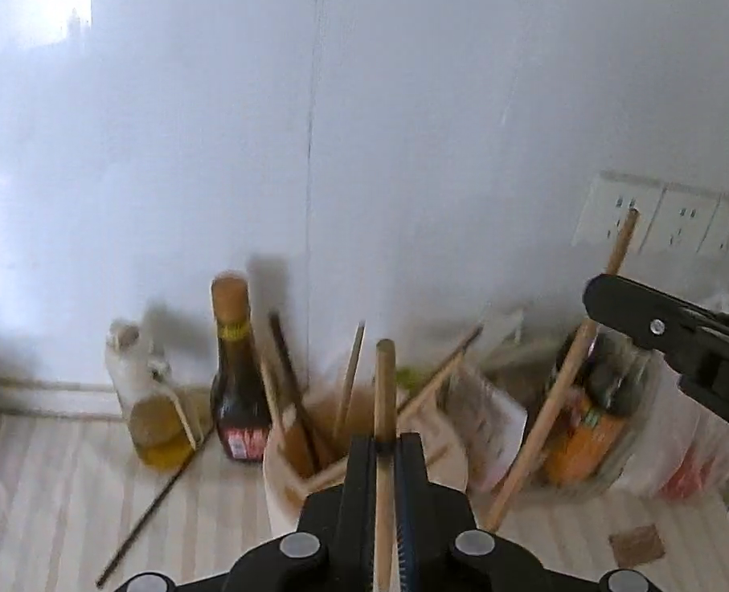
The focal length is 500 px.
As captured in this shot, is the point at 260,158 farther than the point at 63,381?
No

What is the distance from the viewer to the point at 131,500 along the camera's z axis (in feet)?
1.477

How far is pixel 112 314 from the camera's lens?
0.450m

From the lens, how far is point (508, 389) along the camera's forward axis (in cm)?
48.1

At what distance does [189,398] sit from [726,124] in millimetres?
581

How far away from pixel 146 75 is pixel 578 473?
54.5 centimetres

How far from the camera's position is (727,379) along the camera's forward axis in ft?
0.303

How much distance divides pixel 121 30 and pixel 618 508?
674mm

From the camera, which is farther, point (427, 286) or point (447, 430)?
point (427, 286)

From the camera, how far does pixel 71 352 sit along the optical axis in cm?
47.7

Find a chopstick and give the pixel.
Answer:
(382, 416)

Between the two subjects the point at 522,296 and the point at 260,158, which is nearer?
the point at 260,158

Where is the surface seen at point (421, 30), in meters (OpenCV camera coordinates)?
(0.039, -0.190, 0.312)

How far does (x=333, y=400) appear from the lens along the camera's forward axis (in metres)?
0.355

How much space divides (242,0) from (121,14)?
89 mm

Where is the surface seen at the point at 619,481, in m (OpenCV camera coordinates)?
(0.279, 0.203, 0.460)

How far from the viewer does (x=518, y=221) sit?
1.391 feet

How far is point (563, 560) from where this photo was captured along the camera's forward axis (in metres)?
0.433
